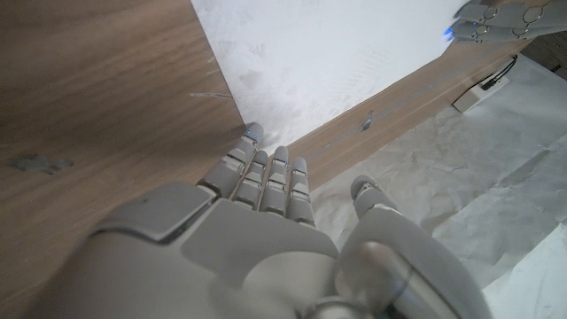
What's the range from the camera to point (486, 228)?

Somewhere near 45.7 centimetres.

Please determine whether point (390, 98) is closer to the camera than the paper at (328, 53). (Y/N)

N

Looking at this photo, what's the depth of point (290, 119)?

Depth: 20.5 centimetres.

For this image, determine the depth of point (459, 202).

Maybe 49.6 centimetres.

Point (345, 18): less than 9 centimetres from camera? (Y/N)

N

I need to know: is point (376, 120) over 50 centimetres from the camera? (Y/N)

N

